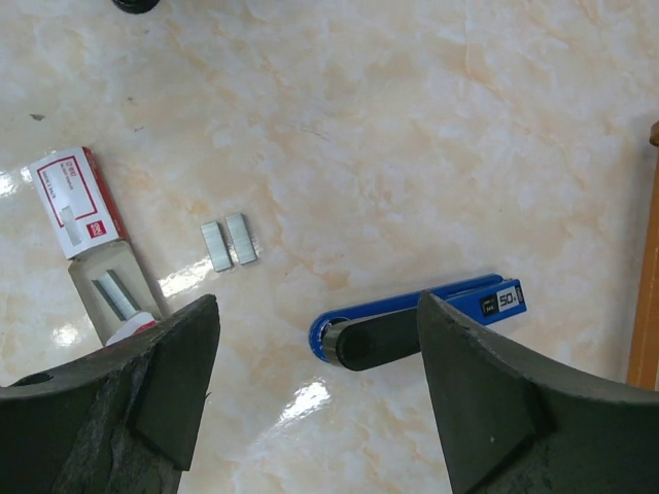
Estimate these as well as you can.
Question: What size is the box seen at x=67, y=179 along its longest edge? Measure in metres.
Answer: 0.068 m

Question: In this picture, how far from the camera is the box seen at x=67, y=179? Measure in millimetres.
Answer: 266 mm

